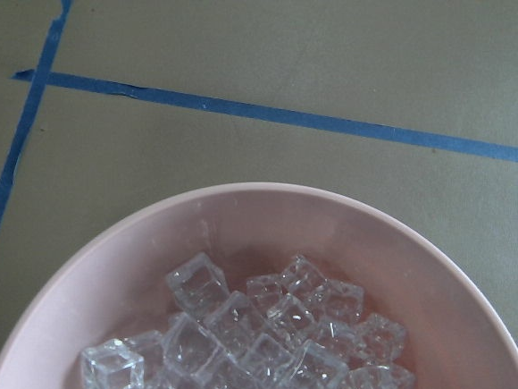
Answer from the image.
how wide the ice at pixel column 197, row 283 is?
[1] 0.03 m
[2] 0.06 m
[1] 0.03 m

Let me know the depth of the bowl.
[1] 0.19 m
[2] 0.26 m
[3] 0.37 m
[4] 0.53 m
[1] 0.19 m

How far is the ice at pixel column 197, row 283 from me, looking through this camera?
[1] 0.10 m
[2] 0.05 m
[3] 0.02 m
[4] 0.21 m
[4] 0.21 m

